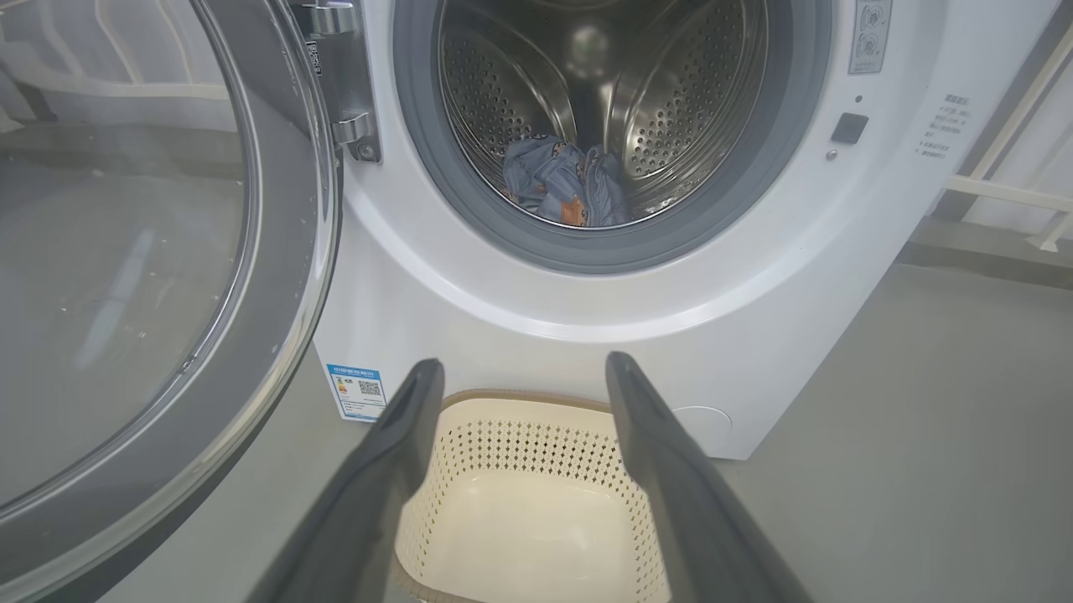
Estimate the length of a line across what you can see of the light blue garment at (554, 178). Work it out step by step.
Real span: about 15.8 cm
Edges: (504, 168), (623, 193)
Span in the image = sqrt((623 - 504)^2 + (193 - 168)^2) = 122 px
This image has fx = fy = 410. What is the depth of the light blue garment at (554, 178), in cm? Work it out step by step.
Depth = focal length * real span / span in the image = 410 * 15.8 / 122 = 53.1 cm
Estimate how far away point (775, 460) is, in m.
0.576
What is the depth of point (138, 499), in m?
0.147
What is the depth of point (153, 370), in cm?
20.2
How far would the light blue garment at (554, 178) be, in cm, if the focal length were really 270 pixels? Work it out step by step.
Depth = focal length * real span / span in the image = 270 * 15.8 / 122 = 35.0 cm
